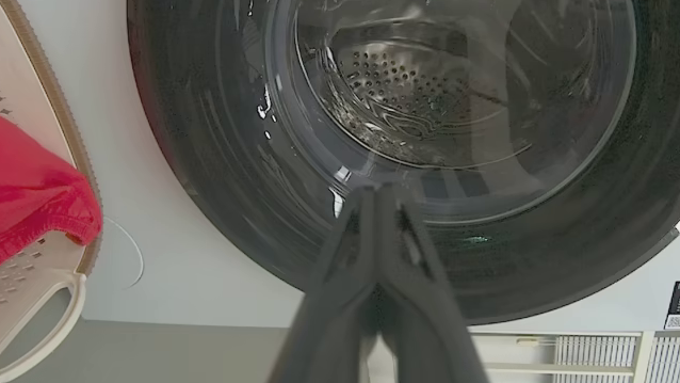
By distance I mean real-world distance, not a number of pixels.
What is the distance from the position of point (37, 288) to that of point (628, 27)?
1.615 ft

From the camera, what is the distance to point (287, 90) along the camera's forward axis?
1.415 ft

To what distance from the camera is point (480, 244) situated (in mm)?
437

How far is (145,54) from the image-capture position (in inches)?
14.96

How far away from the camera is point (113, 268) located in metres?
0.561

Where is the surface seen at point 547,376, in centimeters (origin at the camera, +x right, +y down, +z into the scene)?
(53.1, 46.9, 135.8)

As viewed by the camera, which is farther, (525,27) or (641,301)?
(641,301)

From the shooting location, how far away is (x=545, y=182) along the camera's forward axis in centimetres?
41.3

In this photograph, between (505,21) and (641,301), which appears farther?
(641,301)

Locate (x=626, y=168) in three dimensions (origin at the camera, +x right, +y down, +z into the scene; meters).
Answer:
(0.218, -0.016, 0.378)

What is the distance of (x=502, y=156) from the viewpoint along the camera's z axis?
423mm

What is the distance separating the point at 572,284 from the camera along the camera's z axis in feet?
1.392

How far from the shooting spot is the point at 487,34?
1.251 feet

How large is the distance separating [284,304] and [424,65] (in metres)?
0.283

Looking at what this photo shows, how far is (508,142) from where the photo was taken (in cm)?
41.6

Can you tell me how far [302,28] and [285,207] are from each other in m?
0.147

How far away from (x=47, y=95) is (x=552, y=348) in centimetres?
126.3

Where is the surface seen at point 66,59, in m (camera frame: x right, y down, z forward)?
(-0.223, -0.108, 0.433)

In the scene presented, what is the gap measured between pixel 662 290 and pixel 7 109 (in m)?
0.584

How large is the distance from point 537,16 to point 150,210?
38.3 centimetres
